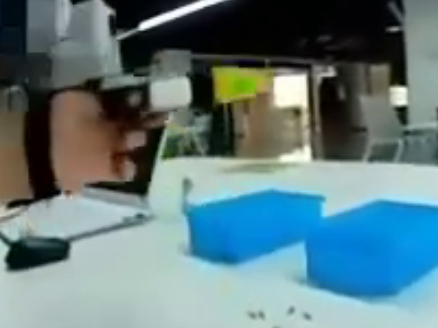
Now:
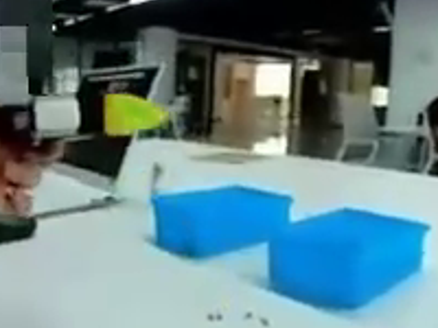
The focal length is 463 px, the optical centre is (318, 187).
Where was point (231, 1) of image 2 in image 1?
[240, 16]
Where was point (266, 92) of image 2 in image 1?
[285, 104]
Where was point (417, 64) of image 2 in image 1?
[432, 60]
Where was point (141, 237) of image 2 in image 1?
[176, 248]
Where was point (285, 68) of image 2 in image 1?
[302, 78]
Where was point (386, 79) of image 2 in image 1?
[403, 78]
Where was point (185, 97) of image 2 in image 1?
[204, 117]
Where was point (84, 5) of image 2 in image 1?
hidden
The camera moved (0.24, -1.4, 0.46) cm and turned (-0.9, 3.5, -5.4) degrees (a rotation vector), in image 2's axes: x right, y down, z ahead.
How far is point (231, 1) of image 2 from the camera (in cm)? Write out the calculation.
Match in image 1: (240, 16)
Lens distortion: too large to triangulate
Depth ≈ 457.2 cm
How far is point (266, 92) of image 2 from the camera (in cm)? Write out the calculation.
Match in image 1: (285, 104)
Lens distortion: small
Corrected for the turn = (285, 104) rotated by (0.9, -3.5, 5.4) degrees = (265, 92)
Shift in x = 265 - 266 = -1 px, too small to triangulate
Depth ≈ 466.6 cm
